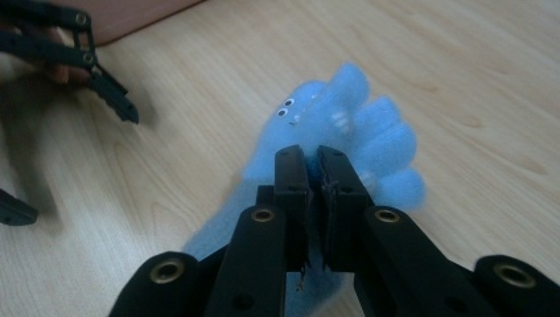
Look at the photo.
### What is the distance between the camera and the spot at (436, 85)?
From the lens, the spot at (436, 85) is about 234 mm away.

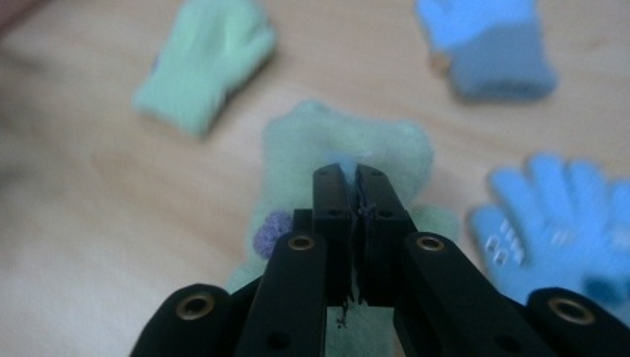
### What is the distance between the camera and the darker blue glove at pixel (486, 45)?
From the lens, the darker blue glove at pixel (486, 45) is about 210 mm away.

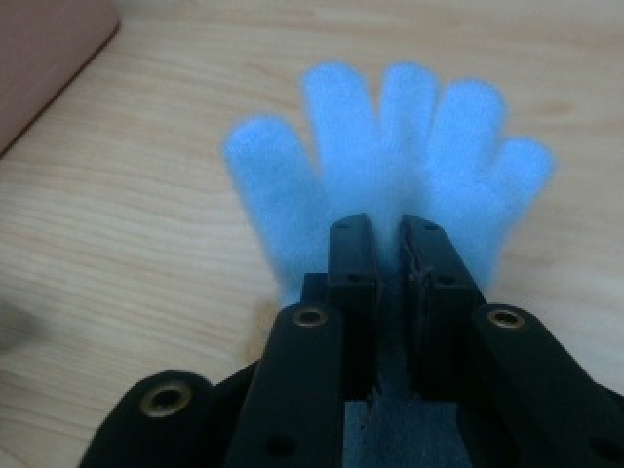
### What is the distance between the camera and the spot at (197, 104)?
From the lens, the spot at (197, 104) is about 258 mm away.

